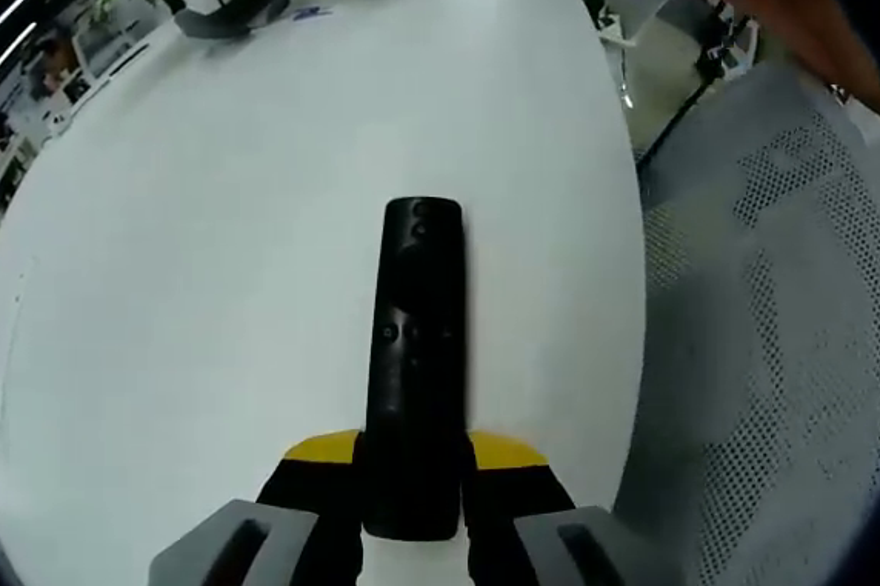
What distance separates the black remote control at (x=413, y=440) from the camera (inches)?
~4.0 inches
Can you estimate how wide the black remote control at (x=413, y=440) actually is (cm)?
~3.6 centimeters
